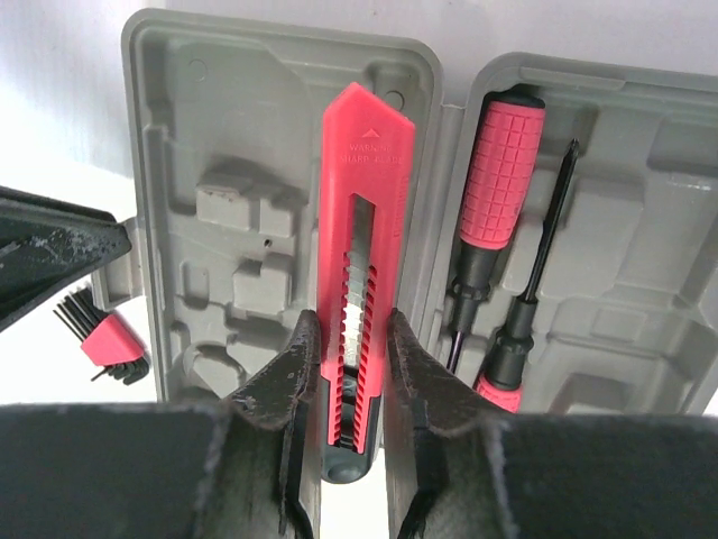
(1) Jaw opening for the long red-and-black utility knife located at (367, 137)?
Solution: 0.022 m
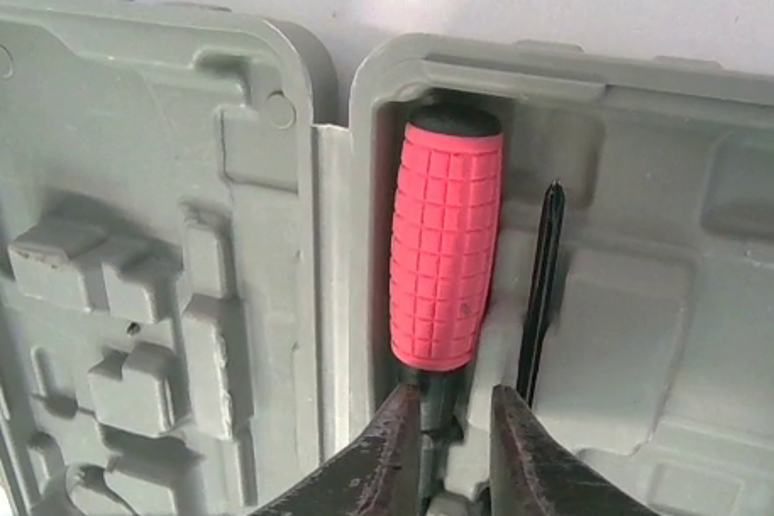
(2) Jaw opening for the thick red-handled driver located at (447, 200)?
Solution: 0.021 m
